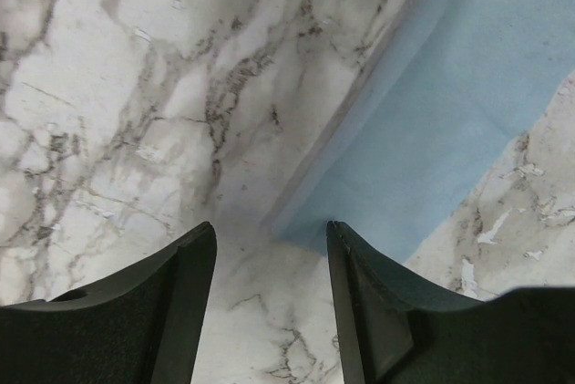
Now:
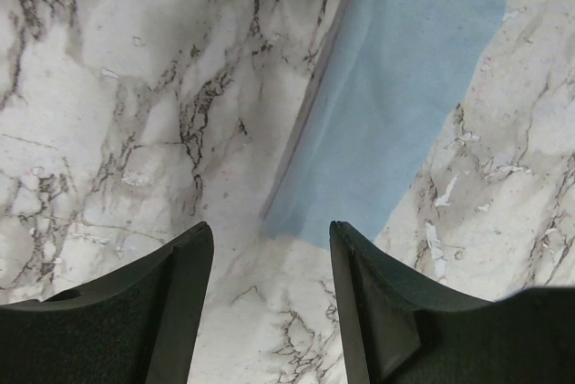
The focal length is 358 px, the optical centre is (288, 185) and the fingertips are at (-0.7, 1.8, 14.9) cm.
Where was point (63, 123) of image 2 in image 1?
[85, 80]
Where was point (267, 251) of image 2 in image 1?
[278, 258]
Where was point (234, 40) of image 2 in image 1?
[281, 17]
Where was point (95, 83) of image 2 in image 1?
[125, 42]
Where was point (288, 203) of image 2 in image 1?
[306, 207]
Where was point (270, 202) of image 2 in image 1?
[286, 202]
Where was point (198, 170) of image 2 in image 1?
[218, 154]
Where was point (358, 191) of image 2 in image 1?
[390, 208]
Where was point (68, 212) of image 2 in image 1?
[75, 177]
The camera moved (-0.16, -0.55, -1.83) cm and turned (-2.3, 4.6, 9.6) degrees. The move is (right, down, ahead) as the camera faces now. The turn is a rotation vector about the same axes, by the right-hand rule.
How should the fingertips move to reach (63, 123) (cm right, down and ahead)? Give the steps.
In image 1: (85, 80)
Lens distortion: small
Corrected for the turn = (85, 80) rotated by (2.3, -4.6, -9.6) degrees = (25, 99)
Disparity in x = 25 - 63 = -38 px
Pixels from centre = 25 - 288 = -263 px
Depth = (focal length × move right - pixels from centre × move ahead) / disparity = (358 × (-0.16) - (-263) × (-1.83)) / (-38) = (-57.28 - 481.29) / (-38) = -538.57 / (-38) = 14.2 cm
Right of the camera = (x - centre x) × depth / focal length = (63 - 288) × 14.2 / 358 = -8.9 cm
Down from the camera = (y - centre y) × depth / focal length = (123 - 185) × 14.2 / 358 = -2.5 cm
Offset = (right, down, depth) - fingertips = (-8.9, -2.5, 14.2) - (-0.7, 1.8, 14.9) = (-8.2, -4.3, -0.7) cm
Is that point where the fingertips would close? no
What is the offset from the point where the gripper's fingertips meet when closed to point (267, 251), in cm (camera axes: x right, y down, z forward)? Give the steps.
In image 1: (278, 258)
Lens distortion: small
Corrected for the turn = (278, 258) rotated by (2.3, -4.6, -9.6) degrees = (261, 247)
Disparity in x = 261 - 267 = -6 px, too small to triangulate
Depth ≈ 18.1 cm
Right of the camera = (x - centre x) × depth / focal length = (267 - 288) × 18.1 / 358 = -1.1 cm
Down from the camera = (y - centre y) × depth / focal length = (251 - 185) × 18.1 / 358 = 3.3 cm
Offset = (right, down, depth) - fingertips = (-1.1, 3.3, 18.1) - (-0.7, 1.8, 14.9) = (-0.4, 1.5, 3.2) cm
Is that point where the fingertips would close? no
